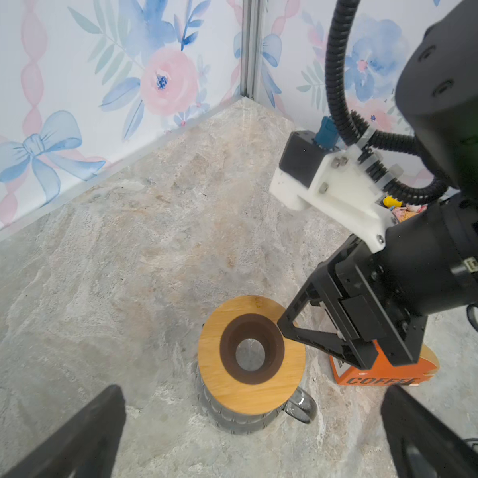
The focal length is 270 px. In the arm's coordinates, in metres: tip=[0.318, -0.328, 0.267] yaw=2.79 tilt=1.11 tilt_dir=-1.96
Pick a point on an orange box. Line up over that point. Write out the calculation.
Orange box: at (383, 374)
Spot straight below the gripper: (239, 440)
Error right in the picture ~ 0.163 m
Error up in the picture ~ 0.055 m
Picture right, in the arm's axes = (cos(yaw), sin(yaw)) = (cos(2.79), sin(2.79)) = (-0.939, 0.344)
Picture up, in the arm's axes = (-sin(yaw), cos(yaw)) = (-0.344, -0.939)
Move = error right * picture right + error up * picture up = 0.163 * (-0.939, 0.344) + 0.055 * (-0.344, -0.939) = (-0.172, 0.004) m
New position = tip + move = (0.318, -0.328) + (-0.172, 0.004) = (0.146, -0.324) m
Distance to move = sqrt((-0.172)**2 + 0.004**2) = 0.172 m
Lined up before moving (within 0.02 m)? 0.172 >= 0.02, so no
